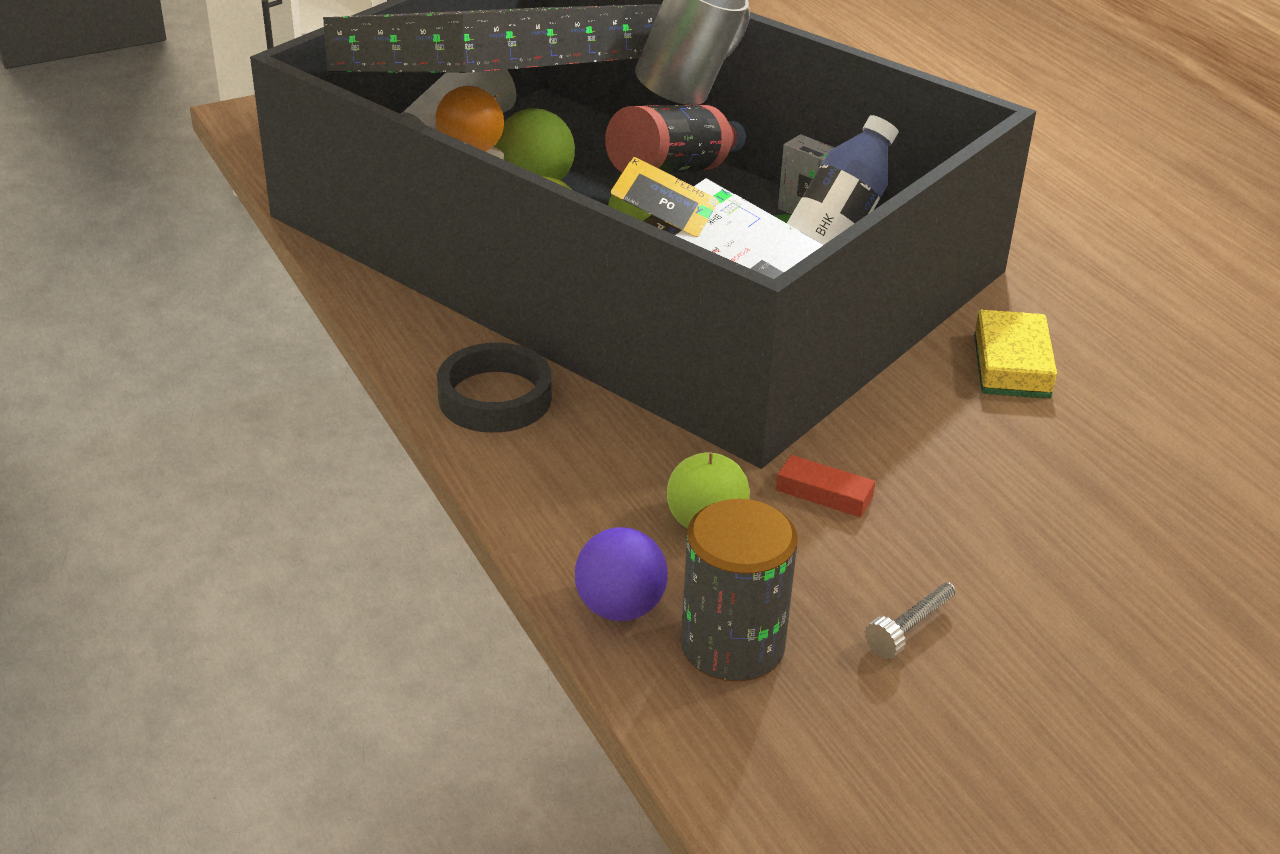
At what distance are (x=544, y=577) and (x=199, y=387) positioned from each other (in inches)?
60.32

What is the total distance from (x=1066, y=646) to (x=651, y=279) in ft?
1.391

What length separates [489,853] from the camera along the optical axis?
1.886m

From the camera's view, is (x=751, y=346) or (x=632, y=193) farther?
(x=632, y=193)

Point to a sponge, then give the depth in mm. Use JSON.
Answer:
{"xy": [1014, 354], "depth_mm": 1400}

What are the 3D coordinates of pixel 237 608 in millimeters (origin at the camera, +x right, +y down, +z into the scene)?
(-545, 246, 2194)

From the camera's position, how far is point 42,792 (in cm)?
193.9

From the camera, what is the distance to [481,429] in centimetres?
133.7

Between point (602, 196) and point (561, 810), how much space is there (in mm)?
754

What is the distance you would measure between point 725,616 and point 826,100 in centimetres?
68.4

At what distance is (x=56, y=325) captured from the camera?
2.713 m

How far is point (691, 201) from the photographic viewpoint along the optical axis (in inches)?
56.16

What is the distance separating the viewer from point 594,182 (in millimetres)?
1670

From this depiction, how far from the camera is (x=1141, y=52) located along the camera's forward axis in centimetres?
195.3

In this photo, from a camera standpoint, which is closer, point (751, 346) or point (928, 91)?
point (751, 346)

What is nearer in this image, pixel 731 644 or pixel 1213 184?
pixel 731 644

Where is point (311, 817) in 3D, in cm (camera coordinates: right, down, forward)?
(-38.9, 46.3, 192.0)

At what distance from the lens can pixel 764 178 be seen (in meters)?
1.685

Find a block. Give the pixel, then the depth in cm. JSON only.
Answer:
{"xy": [825, 485], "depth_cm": 126.9}
